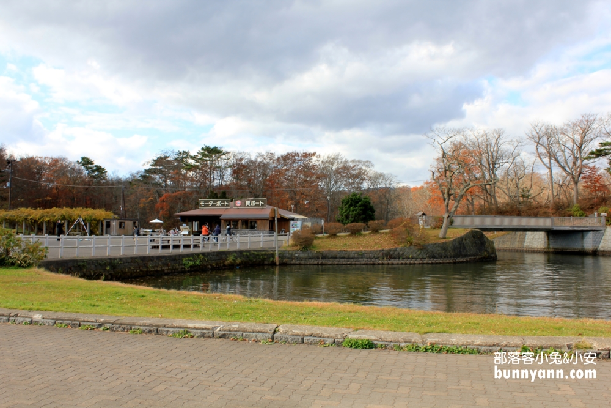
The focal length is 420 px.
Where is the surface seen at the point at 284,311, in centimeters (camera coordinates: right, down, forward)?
(-45, 228, 894)

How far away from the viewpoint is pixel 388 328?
22.4ft

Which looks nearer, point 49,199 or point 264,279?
point 264,279

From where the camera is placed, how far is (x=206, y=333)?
6578mm

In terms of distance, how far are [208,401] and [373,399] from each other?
63.2 inches

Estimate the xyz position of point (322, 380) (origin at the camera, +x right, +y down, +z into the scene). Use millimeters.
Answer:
(191, 1941, 4617)

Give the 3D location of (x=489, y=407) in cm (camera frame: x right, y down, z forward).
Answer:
(171, 189, 390)

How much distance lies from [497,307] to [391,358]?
11.0 m

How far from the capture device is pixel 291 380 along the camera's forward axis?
4.64 metres

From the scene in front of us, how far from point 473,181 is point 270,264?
20974 millimetres

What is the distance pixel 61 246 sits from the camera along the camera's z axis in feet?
64.1

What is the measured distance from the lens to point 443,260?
1348 inches

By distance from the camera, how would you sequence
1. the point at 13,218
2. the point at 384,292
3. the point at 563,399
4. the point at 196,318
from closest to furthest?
1. the point at 563,399
2. the point at 196,318
3. the point at 384,292
4. the point at 13,218

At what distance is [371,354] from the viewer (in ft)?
18.4

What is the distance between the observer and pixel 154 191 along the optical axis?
6328cm

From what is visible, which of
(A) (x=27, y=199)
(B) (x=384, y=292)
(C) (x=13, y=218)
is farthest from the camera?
(A) (x=27, y=199)

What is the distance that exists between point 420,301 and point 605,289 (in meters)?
10.1

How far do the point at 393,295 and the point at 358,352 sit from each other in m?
12.4

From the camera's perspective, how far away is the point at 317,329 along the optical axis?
21.3 feet

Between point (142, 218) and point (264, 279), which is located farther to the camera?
point (142, 218)

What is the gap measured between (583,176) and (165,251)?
55.2 meters

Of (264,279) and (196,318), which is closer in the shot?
(196,318)

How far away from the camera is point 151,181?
66.4 meters
